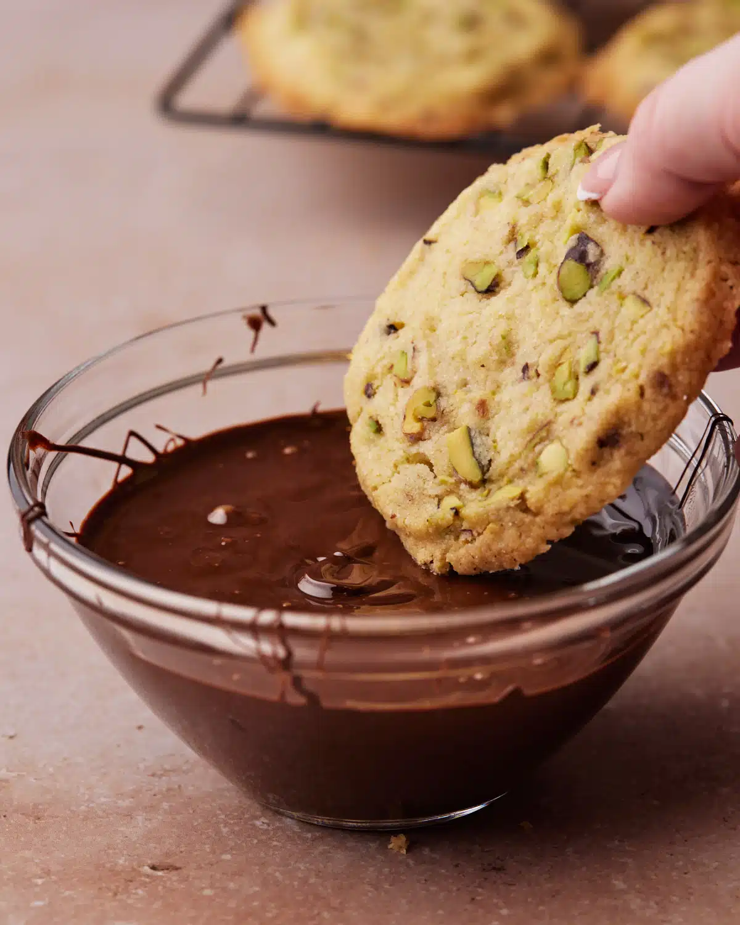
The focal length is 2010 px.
How far is the melted dark chocolate seen at x=324, y=526 to the chopped pistachio piece seen at x=579, y=266?
Answer: About 6.9 cm
the spot at pixel x=684, y=690 vs the chopped pistachio piece seen at x=579, y=266, which is further away
Answer: The spot at pixel x=684, y=690
What is the distance between the spot at pixel x=684, y=690 and the spot at pixel x=475, y=675, measured point to point?
Answer: About 9.3 cm
How far off is the spot at pixel x=475, y=675 from whoever took this picture?
Answer: About 31.0 cm
What depth would a depth sensor at the camera report for the melted dark chocolate seen at x=324, y=526?
Answer: About 35.9 cm
how far apart the spot at pixel x=591, y=564 and the spot at pixel x=395, y=331
Answer: About 5.4 cm
Depth estimate for the spot at pixel x=591, y=564, please.
Answer: About 34.6 cm
Guess how far the spot at pixel x=395, y=331 is from the lens.
Answer: About 35.8 cm
